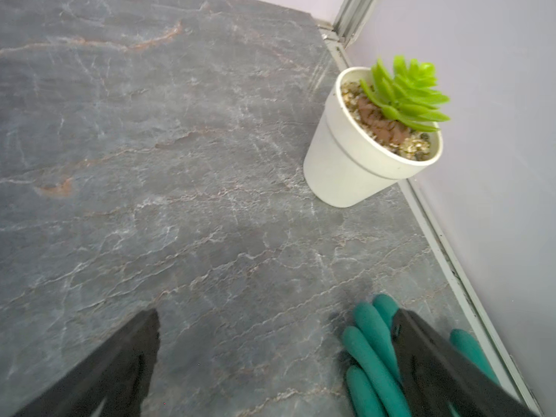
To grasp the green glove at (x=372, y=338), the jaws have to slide right.
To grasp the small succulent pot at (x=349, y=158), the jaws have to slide right.
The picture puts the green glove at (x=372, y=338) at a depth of 17 centimetres.
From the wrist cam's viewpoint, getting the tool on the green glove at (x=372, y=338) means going down.
